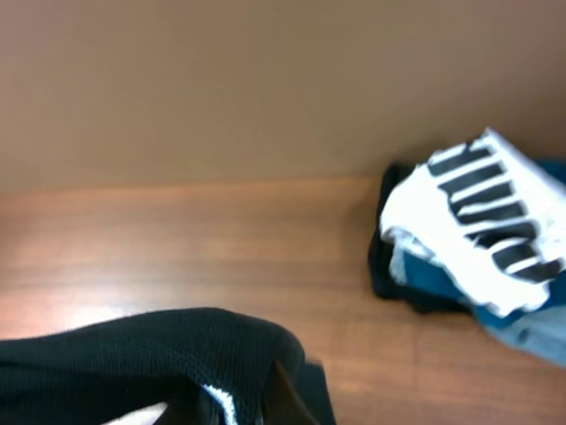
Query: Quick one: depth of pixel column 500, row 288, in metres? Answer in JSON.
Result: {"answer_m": 0.471}
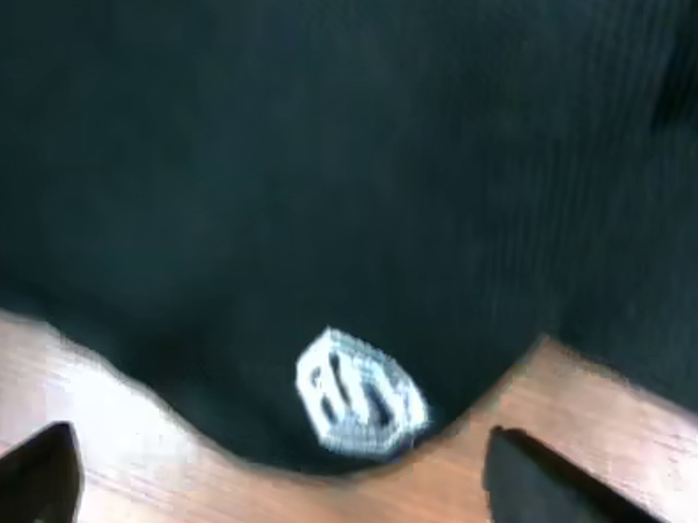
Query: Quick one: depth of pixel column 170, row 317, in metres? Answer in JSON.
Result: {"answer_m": 0.124}
